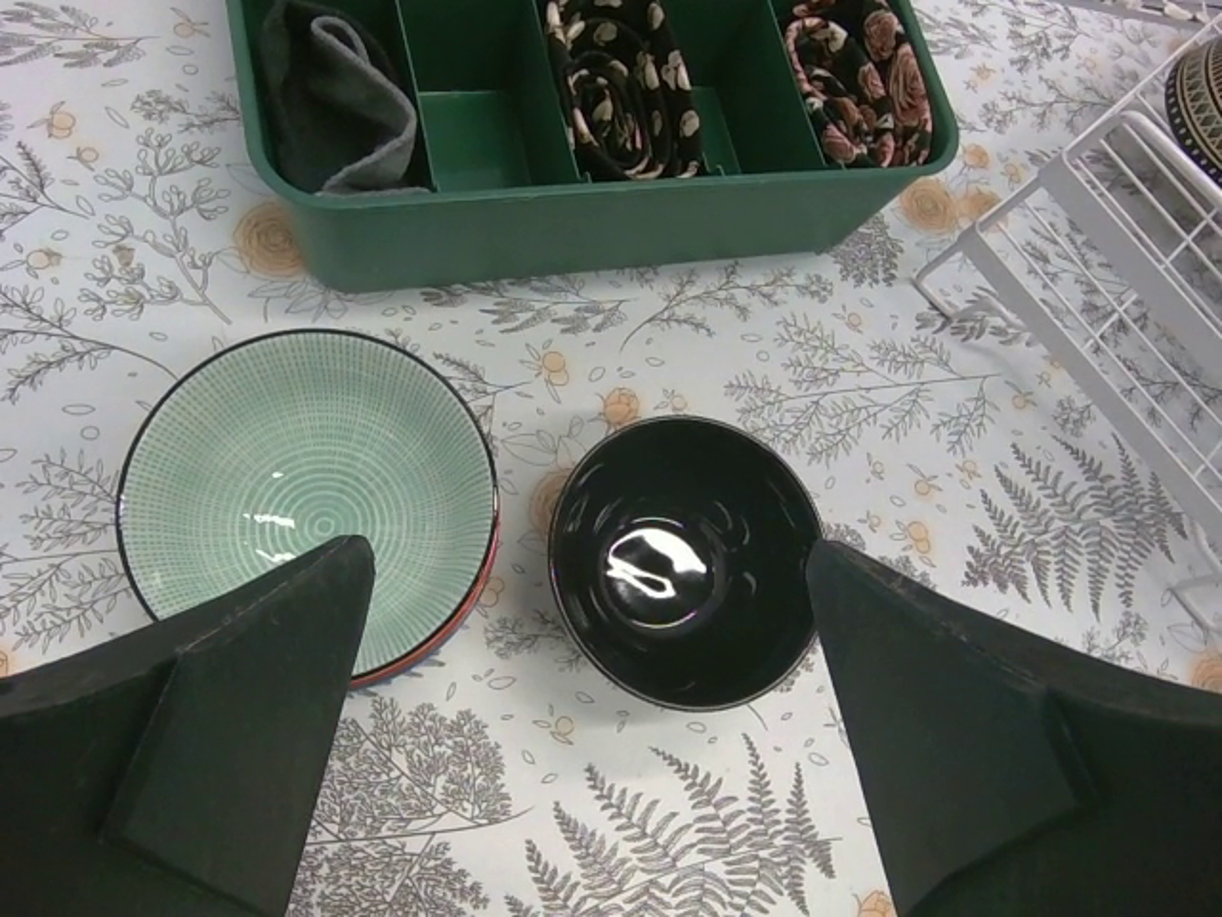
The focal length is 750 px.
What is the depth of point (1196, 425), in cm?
44.3
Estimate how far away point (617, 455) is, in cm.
29.6
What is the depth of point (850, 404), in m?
0.389
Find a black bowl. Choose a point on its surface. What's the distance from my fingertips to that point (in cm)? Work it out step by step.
Where the fingertips would meet: at (589, 556), depth ≈ 14.9 cm
Black bowl: at (684, 526), depth ≈ 32.7 cm
Ahead = object depth − fingertip depth = 32.7 − 14.9 = 17.8 cm
Right of the fingertips ≈ 4.0 cm
Down from the fingertips ≈ 0.8 cm
Total distance = √(ahead² + right² + down²) = √(17.8² + 4.0² + 0.8²) = 18.3 cm
